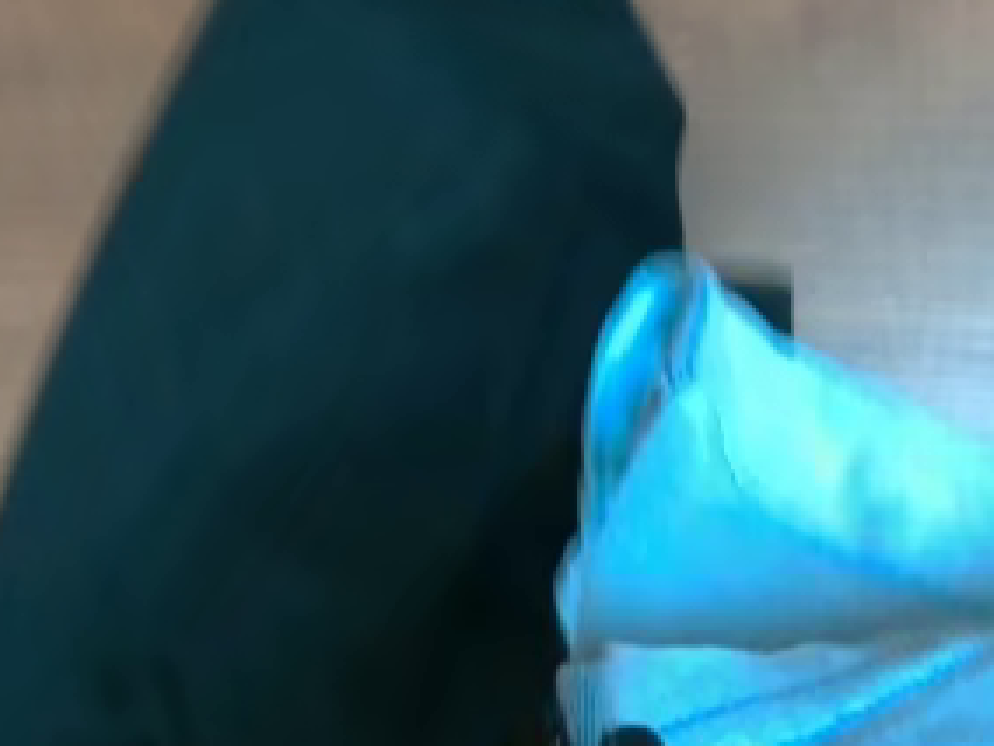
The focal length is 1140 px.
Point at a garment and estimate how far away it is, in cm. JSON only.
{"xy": [253, 656], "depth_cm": 32.2}
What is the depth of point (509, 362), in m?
0.323
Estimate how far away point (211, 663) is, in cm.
32.3
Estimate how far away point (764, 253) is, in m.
0.331
